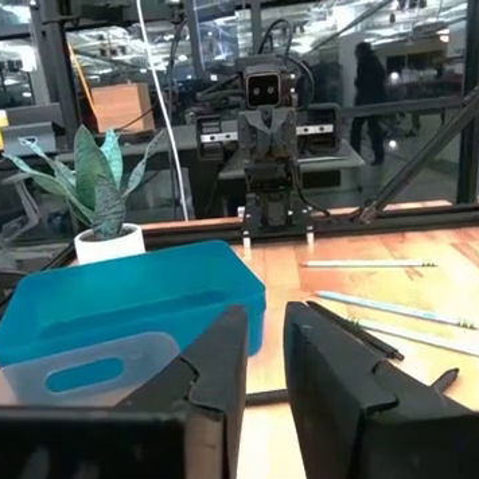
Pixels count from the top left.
Q: If the camera rolled a full turn around its lens axis, which side of the image would the long pencil at column 409, row 335 be on, right or left?
A: right
Q: Swinging the camera to the right, is the long pencil at column 409, row 335 lost from view later or earlier than the middle of the current shot?
A: later
